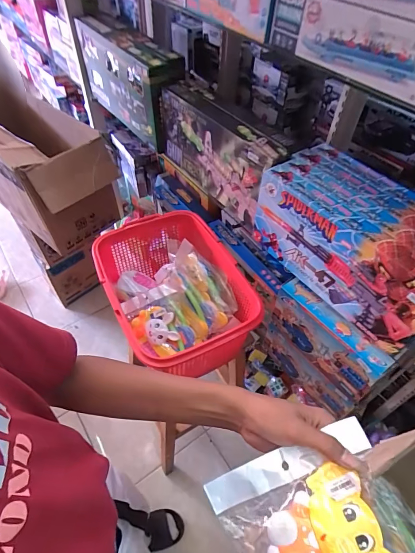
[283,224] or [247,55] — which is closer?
[283,224]

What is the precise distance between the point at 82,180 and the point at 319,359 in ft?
2.698

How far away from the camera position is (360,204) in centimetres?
63.5

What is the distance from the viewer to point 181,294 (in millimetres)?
803

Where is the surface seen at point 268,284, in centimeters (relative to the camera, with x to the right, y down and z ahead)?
(17.2, 2.2, 94.4)

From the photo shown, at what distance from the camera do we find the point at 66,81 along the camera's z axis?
155.8 cm

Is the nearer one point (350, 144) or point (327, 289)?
point (327, 289)

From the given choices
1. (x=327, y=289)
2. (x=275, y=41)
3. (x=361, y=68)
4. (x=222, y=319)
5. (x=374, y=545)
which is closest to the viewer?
(x=374, y=545)

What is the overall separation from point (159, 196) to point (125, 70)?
1.281 ft

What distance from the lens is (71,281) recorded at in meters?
1.596

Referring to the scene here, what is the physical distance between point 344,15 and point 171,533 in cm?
140.8

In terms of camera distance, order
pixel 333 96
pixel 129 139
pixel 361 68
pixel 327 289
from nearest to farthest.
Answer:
pixel 361 68, pixel 327 289, pixel 333 96, pixel 129 139

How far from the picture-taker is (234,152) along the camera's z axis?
784 mm

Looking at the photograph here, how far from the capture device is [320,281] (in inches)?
27.82

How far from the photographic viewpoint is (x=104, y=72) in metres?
1.120

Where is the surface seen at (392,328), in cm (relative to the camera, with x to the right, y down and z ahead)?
(33.6, 9.5, 60.9)

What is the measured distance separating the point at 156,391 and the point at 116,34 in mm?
1124

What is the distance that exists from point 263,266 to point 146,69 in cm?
61.8

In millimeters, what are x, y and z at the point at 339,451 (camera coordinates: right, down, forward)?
(122, 162, 309)

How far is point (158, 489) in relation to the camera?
1.194m

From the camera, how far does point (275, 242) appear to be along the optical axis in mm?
772

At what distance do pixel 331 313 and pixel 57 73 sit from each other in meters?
1.658

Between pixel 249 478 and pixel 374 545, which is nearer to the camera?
pixel 374 545
